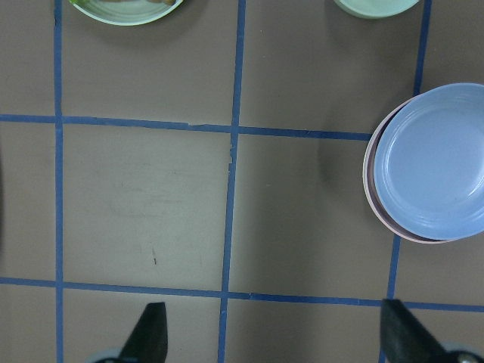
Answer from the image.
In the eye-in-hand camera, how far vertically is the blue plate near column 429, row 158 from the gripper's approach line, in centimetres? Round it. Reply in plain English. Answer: The up/down move of the end effector in its own frame that lines it up with the blue plate is 6 centimetres up.
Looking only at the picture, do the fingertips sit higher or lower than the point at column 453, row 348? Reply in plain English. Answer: The fingertips are higher in the picture.
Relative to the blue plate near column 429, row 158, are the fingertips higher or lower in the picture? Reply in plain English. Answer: In the picture, the fingertips appear lower than the blue plate near column 429, row 158.
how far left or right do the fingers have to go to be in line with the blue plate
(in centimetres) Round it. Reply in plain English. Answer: The TCP must translate sideways to align with the blue plate, by 24 centimetres right.
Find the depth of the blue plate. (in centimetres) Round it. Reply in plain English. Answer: The blue plate is at a depth of 48 centimetres.
